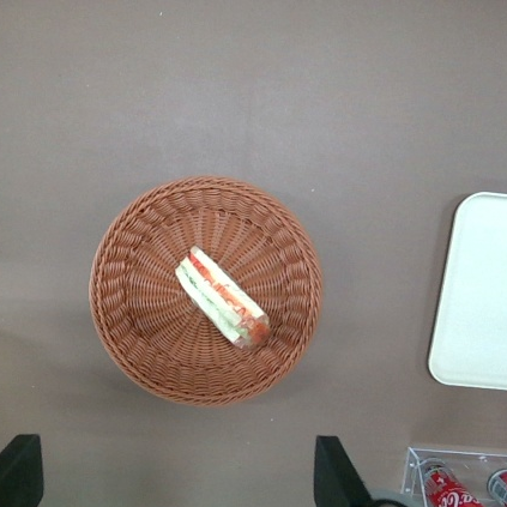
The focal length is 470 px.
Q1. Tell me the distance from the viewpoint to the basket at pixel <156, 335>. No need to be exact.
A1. The camera is 25 inches from the basket at pixel <156, 335>.

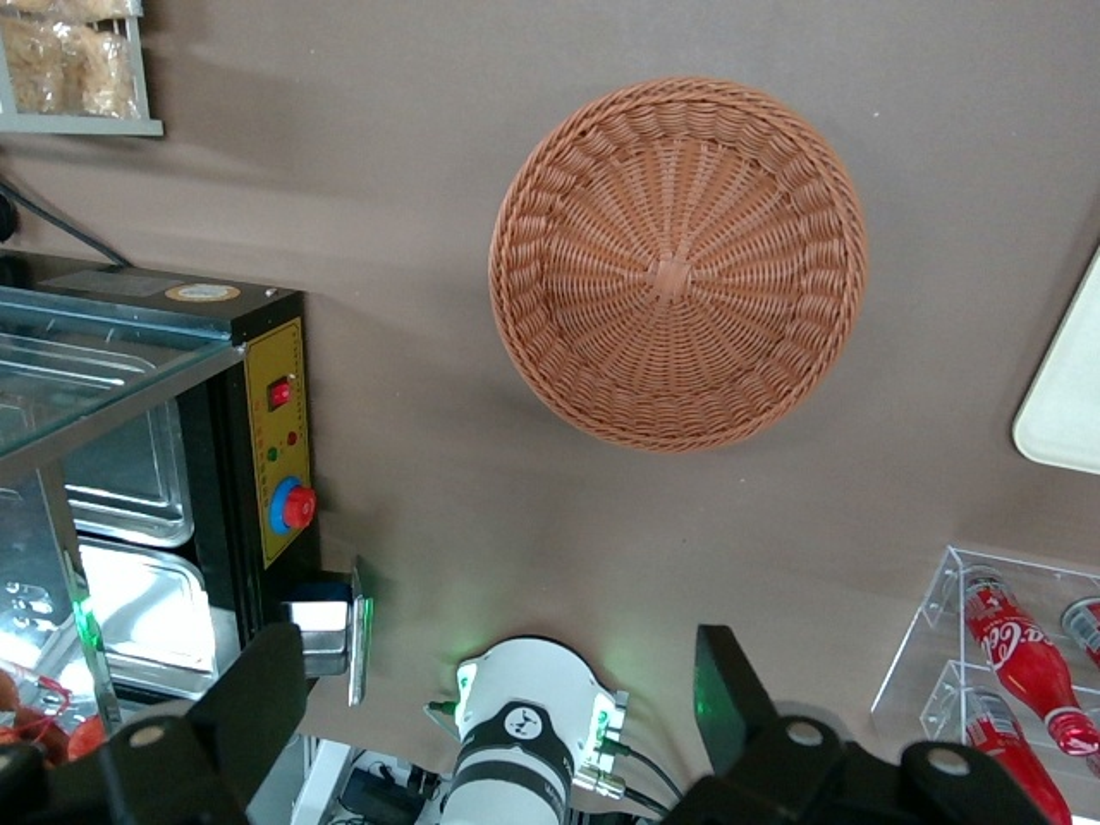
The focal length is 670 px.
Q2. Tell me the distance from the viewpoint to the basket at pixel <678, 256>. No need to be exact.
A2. The camera is 22 inches from the basket at pixel <678, 256>.

